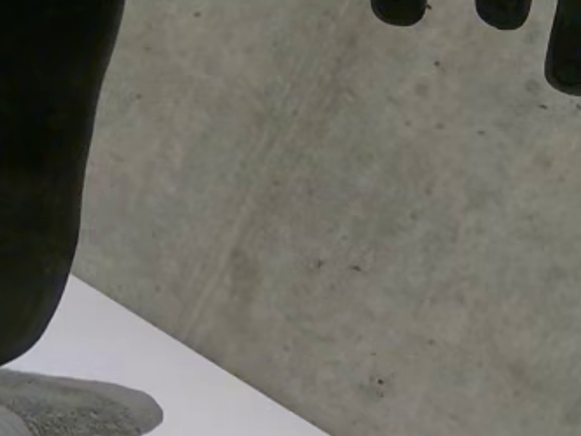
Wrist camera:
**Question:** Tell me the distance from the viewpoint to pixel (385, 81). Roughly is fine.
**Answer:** About 27 inches.

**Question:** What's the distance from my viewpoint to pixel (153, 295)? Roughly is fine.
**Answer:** 30 inches from the camera.

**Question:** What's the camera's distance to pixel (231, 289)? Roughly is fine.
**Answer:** Maybe 29 inches.

